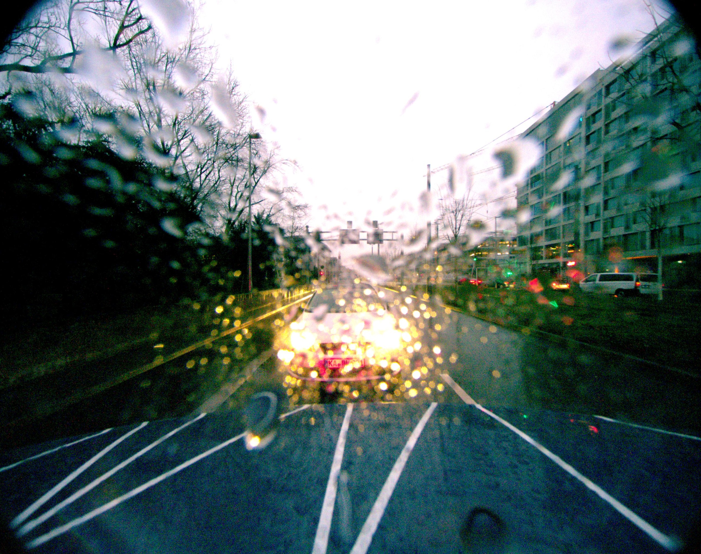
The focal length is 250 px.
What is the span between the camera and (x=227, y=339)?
7109 mm

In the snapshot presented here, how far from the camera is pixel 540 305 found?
1197cm

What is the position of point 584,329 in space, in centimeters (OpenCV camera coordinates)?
(616, 131, 654)

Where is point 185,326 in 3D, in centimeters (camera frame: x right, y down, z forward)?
(-459, 129, 680)

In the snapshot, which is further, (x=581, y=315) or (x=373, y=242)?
(x=373, y=242)

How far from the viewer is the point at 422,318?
9644 mm

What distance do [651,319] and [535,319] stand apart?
10.8 feet

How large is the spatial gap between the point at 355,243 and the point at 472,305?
18590 mm

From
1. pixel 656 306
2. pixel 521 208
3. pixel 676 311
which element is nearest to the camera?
pixel 676 311

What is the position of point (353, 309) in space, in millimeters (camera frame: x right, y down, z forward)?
(26, 638, 5387)

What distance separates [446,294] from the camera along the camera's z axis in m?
20.2

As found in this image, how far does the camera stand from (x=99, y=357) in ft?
14.7

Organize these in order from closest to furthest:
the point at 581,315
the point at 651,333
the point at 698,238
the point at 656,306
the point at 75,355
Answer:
the point at 75,355
the point at 651,333
the point at 581,315
the point at 656,306
the point at 698,238

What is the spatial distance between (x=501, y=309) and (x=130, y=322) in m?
12.5

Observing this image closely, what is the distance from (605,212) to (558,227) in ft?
36.0

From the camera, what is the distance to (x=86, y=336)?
4251 millimetres

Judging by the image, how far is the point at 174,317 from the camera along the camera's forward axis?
6.37 metres

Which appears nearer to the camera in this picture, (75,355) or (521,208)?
(75,355)

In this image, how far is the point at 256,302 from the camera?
11.7 meters

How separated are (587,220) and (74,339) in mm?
56183

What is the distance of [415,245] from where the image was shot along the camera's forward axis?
23533mm

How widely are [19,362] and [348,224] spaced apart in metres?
27.1

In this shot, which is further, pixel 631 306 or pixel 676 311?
pixel 631 306
